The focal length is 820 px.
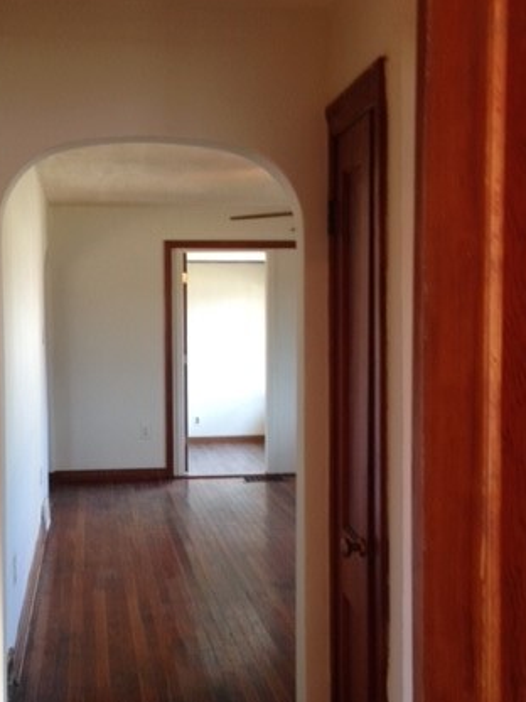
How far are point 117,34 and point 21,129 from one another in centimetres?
40

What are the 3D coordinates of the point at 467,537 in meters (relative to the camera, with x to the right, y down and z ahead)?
(0.24, 0.22, 0.99)

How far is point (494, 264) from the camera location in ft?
3.11

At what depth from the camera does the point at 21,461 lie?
3.98 m

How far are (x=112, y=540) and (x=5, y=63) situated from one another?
12.9 feet

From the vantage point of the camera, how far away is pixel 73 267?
7.23m

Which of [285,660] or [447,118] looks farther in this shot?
[285,660]

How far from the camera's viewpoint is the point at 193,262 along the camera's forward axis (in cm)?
1011

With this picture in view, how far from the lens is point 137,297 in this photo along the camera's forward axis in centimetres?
736

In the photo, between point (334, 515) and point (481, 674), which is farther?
point (334, 515)

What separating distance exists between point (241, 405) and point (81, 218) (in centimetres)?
387

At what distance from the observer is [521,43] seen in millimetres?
913

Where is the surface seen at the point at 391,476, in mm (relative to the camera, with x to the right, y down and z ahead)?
(308, 301, 1989)

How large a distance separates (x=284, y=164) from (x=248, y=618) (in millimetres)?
2660

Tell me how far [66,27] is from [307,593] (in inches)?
73.2

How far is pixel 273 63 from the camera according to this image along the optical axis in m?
2.52

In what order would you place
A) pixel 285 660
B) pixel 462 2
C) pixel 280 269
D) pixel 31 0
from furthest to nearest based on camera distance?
pixel 280 269, pixel 285 660, pixel 31 0, pixel 462 2

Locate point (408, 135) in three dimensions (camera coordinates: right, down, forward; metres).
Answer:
(0.32, -0.47, 1.85)

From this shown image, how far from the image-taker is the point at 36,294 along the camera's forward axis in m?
5.41

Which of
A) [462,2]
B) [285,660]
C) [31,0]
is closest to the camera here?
[462,2]

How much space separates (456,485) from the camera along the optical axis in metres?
1.00

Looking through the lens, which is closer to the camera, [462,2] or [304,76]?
[462,2]

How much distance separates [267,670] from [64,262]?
451 cm
